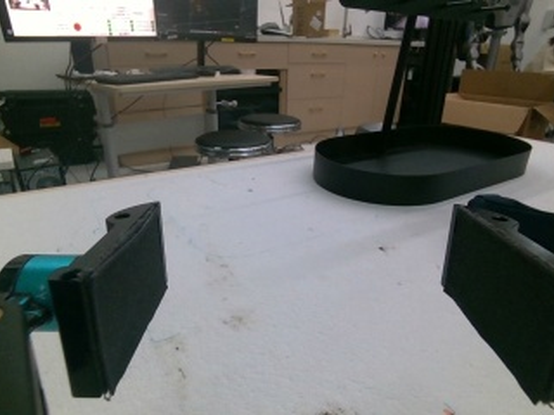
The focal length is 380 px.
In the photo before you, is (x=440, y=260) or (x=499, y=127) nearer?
(x=440, y=260)

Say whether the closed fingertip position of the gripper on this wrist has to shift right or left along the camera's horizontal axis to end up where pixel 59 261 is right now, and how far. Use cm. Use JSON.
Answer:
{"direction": "left", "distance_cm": 5.2}

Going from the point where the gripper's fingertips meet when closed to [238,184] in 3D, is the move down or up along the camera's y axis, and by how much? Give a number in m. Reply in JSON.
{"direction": "up", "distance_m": 0.032}

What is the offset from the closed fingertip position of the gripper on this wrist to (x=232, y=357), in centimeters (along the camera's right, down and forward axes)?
(-2.8, 6.4, 6.4)

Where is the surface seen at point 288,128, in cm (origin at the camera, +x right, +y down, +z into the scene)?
(5.3, -38.4, 183.7)

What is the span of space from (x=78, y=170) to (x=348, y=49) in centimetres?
224.9

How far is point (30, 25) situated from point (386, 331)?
5.552 feet

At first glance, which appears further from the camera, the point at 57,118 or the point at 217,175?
the point at 57,118

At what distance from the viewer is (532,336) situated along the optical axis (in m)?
0.072

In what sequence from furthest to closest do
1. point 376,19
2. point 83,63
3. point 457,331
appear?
point 376,19
point 83,63
point 457,331

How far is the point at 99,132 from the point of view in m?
1.712

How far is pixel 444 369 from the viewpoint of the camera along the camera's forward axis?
0.572 feet

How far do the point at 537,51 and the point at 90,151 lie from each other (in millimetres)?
3882

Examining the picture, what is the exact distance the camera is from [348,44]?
3059 mm

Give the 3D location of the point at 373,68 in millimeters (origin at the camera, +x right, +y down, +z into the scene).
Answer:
(832, -1210, 3275)

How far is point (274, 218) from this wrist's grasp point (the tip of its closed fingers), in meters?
0.208

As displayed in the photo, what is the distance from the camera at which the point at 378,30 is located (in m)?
3.416

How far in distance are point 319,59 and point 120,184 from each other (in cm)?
287.2

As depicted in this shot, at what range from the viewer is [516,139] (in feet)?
1.608

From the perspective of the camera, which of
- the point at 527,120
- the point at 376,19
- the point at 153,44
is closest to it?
the point at 527,120

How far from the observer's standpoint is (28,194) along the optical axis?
358 millimetres

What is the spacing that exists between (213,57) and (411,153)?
2326 millimetres

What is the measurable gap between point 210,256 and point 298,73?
2877 millimetres

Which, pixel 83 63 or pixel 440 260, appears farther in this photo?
pixel 83 63

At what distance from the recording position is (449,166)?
475mm

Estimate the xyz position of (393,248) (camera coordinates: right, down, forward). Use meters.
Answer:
(0.086, 0.030, 0.280)

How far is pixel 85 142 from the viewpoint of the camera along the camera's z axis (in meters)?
2.326
